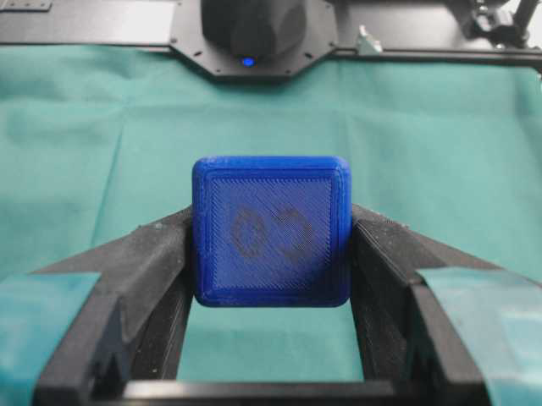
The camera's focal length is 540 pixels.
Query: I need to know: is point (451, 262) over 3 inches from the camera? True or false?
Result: true
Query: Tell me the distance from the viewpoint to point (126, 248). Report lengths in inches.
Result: approximately 4.7 inches
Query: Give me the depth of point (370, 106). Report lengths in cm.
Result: approximately 58.4 centimeters
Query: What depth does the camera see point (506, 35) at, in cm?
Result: approximately 67.2 centimeters
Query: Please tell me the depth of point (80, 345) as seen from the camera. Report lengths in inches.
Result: approximately 3.5 inches
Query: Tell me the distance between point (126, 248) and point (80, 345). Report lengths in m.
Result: approximately 0.033 meters
